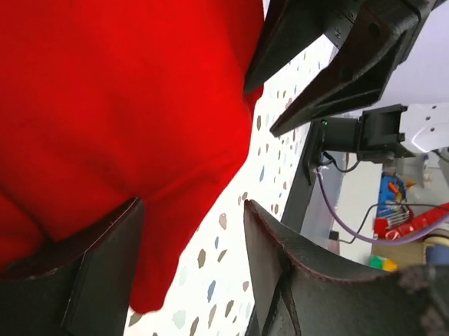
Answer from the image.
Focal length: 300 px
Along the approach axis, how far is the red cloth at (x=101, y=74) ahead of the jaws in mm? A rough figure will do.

27mm

